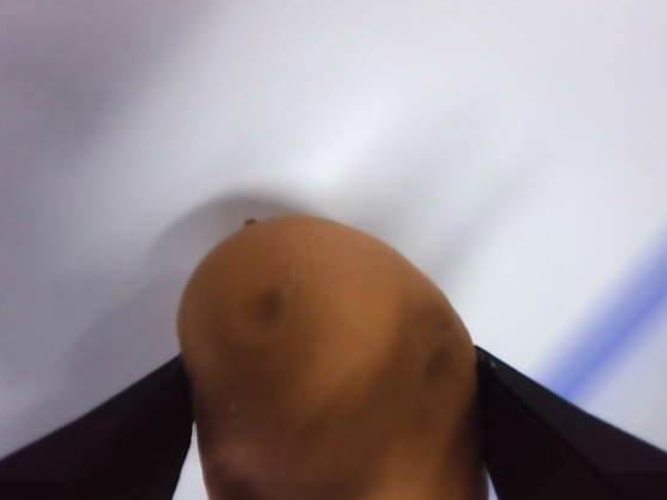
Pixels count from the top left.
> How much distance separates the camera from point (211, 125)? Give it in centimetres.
15.4cm
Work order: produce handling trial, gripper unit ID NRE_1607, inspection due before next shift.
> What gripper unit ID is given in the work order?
The gripper unit ID is NRE_1607.
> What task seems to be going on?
Picking up a potato.
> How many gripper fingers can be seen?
Two gripper fingers can be seen.
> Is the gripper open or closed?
The gripper is partly open, with its fingers on either side of an object.
